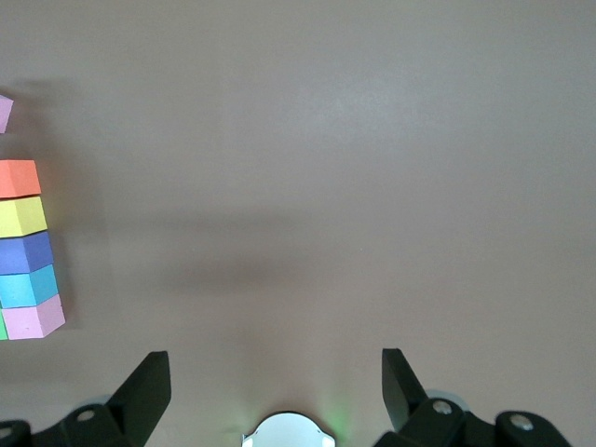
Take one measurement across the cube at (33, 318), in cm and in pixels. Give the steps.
Real size ≈ 5.9 cm
Edge pixels: (30, 306), (39, 338)
Size in the image = sqrt((39 - 30)^2 + (338 - 306)^2) = 33 px
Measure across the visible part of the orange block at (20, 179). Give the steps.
Real size ≈ 6.0 cm
Edge pixels: (20, 160), (20, 196)
Size in the image = 196 - 160 = 36 px
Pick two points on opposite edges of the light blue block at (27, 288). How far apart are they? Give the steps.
Real size ≈ 5.6 cm
Edge pixels: (24, 274), (31, 305)
Size in the image = sqrt((31 - 24)^2 + (305 - 274)^2) = 32 px
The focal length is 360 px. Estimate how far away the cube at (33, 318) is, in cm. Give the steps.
Depth = focal length * real size / size in the image = 360 * 5.9 / 33 = 64.4 cm
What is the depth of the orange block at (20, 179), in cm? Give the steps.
Depth = focal length * real size / size in the image = 360 * 6.0 / 36 = 60.0 cm
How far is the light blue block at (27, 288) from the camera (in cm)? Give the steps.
Depth = focal length * real size / size in the image = 360 * 5.6 / 32 = 63.0 cm
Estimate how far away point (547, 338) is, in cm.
68.6
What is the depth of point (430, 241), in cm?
65.3
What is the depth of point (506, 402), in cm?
71.5
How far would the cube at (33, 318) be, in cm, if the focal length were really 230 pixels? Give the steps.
Depth = focal length * real size / size in the image = 230 * 5.9 / 33 = 41.1 cm
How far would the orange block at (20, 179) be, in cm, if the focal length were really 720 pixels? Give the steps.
Depth = focal length * real size / size in the image = 720 * 6.0 / 36 = 120.0 cm
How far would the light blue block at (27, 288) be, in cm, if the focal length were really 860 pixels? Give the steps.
Depth = focal length * real size / size in the image = 860 * 5.6 / 32 = 150.5 cm
